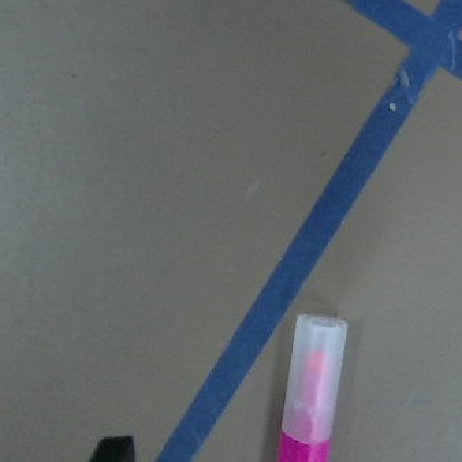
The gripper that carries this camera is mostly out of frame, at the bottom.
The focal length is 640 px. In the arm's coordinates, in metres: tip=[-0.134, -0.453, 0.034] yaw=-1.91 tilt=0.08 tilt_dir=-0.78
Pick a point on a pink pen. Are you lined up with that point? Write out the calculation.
Pink pen: pixel (319, 338)
Going straight down, the gripper lands at: (314, 410)
Offset right in the image ≈ 0.002 m
Offset up in the image ≈ 0.022 m
Image right, in the arm's axes = (cos(yaw), sin(yaw)) = (cos(-1.91), sin(-1.91)) = (-0.333, -0.943)
Image up, in the arm's axes = (-sin(yaw), cos(yaw)) = (0.943, -0.333)
Move = offset right × image right + offset up × image up = 0.002 × (-0.333, -0.943) + 0.022 × (0.943, -0.333) = (0.020, -0.009) m
New position = tip + move = (-0.134, -0.453) + (0.020, -0.009) = (-0.114, -0.462) m
Distance to move = √(0.020² + (-0.009)²) = 0.022 m
Lined up (within 0.02 m)? 0.022 ≥ 0.02, so no
